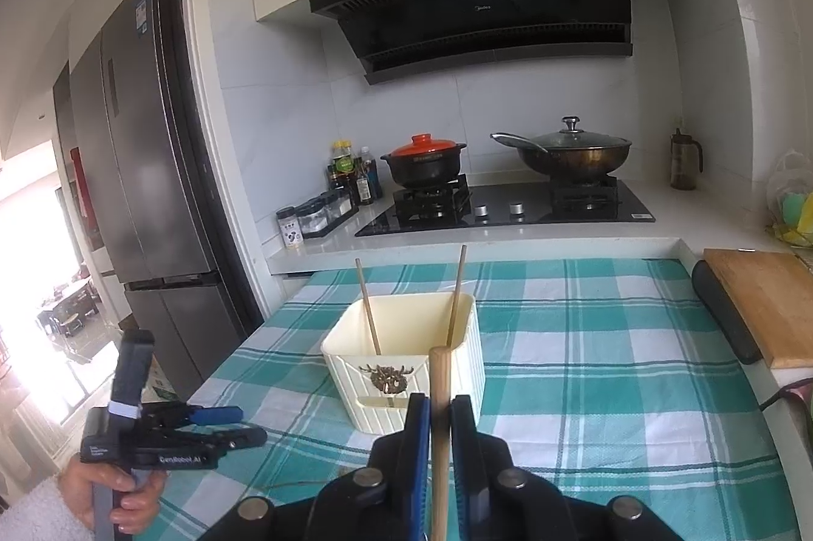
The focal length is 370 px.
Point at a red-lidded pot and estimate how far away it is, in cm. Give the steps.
Position in the image: (423, 162)
Opposite edges: (391, 172), (465, 147)
Span in pixels = sqrt((465 - 391)^2 + (172 - 147)^2) = 78 px
Real span: about 22.3 cm
Depth = focal length * real span / span in pixels = 370 * 22.3 / 78 = 105.8 cm
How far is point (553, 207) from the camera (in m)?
0.91
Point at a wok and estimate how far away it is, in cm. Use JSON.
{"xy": [572, 153], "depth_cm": 79.2}
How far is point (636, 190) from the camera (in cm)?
98.1
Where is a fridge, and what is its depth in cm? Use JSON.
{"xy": [147, 177], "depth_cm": 87.7}
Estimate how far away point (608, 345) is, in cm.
50.2
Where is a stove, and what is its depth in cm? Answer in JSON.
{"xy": [505, 210], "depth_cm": 93.6}
